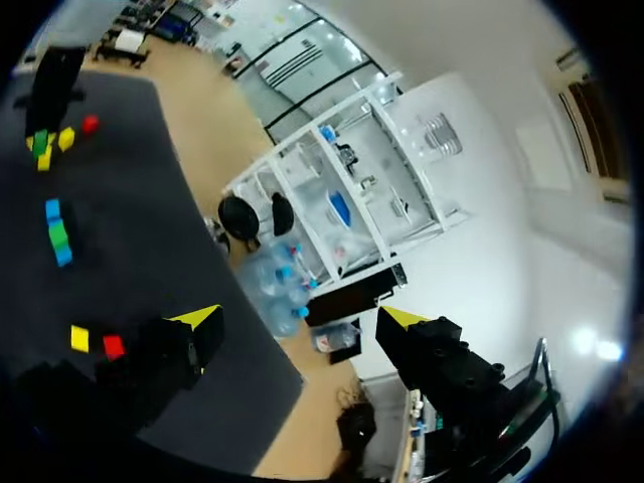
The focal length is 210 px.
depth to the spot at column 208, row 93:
7.5 feet
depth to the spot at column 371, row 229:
4.6 feet
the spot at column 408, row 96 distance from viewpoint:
4.9 feet
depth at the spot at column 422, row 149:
4.1 feet
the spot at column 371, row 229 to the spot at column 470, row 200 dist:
3.5 feet
